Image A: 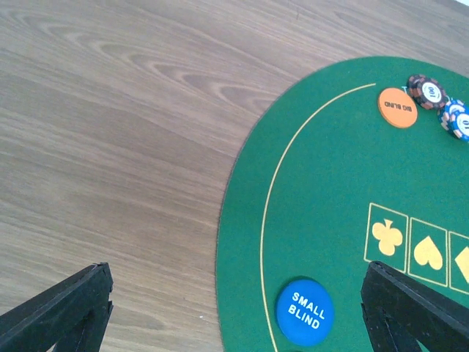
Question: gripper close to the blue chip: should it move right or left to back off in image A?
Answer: Left

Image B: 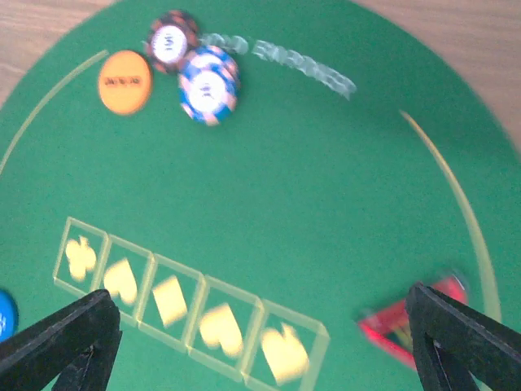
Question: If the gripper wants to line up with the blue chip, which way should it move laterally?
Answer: Left

